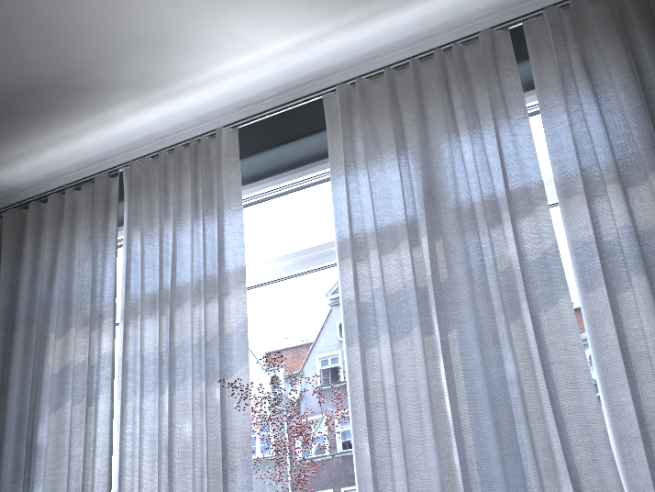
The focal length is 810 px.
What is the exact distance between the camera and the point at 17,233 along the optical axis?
4211 mm

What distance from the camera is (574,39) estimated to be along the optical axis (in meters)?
3.11

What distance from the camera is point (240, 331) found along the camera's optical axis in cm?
336

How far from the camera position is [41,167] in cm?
436

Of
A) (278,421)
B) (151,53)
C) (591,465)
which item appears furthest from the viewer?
(151,53)

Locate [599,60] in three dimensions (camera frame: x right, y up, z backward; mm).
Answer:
(995, 679, -2985)

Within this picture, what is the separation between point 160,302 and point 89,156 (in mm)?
1168

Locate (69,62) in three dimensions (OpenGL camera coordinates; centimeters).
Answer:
(-114, 81, -359)

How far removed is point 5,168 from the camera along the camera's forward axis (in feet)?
14.2

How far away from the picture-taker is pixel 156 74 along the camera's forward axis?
371 centimetres

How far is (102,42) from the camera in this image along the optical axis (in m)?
3.48

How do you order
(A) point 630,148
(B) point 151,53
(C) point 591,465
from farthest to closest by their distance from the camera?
1. (B) point 151,53
2. (A) point 630,148
3. (C) point 591,465

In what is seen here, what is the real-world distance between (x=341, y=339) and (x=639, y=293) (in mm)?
1334

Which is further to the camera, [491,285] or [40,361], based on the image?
[40,361]

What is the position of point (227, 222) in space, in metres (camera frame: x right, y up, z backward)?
(-0.44, 0.10, -3.55)

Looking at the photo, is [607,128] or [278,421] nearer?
[607,128]

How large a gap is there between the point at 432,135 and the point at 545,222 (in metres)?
0.61

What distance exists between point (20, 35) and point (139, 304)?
125 centimetres

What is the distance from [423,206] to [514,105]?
0.52 m

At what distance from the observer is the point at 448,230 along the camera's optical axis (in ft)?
10.1

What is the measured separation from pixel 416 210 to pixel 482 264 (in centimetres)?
38

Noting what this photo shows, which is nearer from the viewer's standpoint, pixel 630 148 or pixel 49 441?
pixel 630 148

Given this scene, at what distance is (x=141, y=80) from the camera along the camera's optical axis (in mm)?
3740
